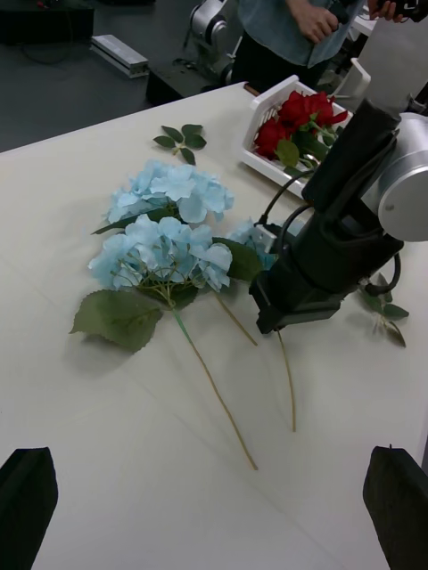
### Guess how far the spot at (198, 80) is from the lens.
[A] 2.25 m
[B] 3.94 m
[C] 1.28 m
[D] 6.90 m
[A] 2.25 m

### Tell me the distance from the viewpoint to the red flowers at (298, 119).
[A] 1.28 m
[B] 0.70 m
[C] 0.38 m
[B] 0.70 m

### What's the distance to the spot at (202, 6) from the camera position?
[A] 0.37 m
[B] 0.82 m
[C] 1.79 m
[C] 1.79 m

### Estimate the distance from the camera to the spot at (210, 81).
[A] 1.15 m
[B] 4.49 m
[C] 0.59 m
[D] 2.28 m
[D] 2.28 m

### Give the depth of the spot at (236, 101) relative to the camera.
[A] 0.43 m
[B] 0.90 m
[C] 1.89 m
[B] 0.90 m

